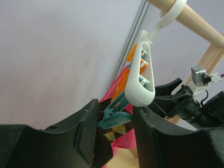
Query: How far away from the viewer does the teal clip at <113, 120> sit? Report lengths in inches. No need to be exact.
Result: 5 in
